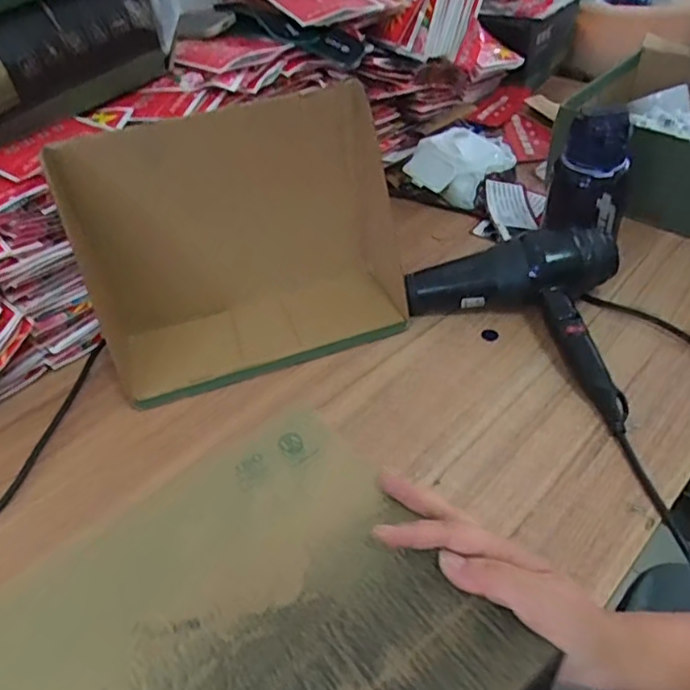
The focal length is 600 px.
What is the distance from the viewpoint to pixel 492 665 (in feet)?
1.06

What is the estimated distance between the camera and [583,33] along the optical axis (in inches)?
53.00

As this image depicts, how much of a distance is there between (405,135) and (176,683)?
851 millimetres

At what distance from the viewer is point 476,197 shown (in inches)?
33.88

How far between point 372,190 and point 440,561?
0.46 metres

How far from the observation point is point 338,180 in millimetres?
681

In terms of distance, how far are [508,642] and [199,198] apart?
1.682 ft

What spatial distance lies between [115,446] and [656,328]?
1.954 ft

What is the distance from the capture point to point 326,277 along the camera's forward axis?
0.73m

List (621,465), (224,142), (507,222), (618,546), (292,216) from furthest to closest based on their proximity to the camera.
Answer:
(507,222), (292,216), (224,142), (621,465), (618,546)

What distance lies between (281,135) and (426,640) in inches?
19.80

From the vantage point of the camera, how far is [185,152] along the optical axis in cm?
61.3

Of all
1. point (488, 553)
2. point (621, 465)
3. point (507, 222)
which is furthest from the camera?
point (507, 222)

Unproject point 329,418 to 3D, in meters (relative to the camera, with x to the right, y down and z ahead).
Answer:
(-0.016, 0.077, 0.622)

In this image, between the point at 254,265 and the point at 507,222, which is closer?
the point at 254,265

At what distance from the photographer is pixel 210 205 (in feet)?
2.14

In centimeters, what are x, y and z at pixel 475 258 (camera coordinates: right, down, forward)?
(15.3, -10.1, 69.8)

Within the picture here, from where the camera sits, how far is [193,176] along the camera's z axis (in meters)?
0.63

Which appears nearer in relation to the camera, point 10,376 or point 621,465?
point 621,465

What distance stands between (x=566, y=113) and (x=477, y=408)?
18.33 inches

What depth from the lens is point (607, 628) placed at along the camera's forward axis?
33.4 cm

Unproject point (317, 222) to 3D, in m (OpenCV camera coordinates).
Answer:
(-0.033, -0.144, 0.701)

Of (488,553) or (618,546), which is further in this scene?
(618,546)
